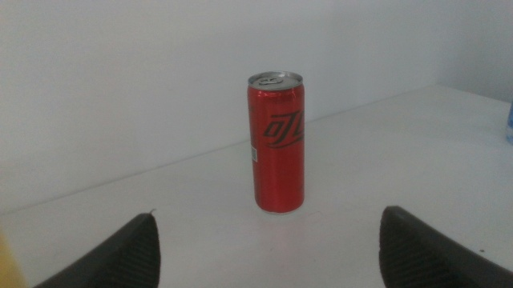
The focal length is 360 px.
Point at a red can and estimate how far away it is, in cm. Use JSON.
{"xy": [275, 88], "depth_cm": 32.3}
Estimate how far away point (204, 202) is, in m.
0.430
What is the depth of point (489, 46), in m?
0.767
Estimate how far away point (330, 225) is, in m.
0.378
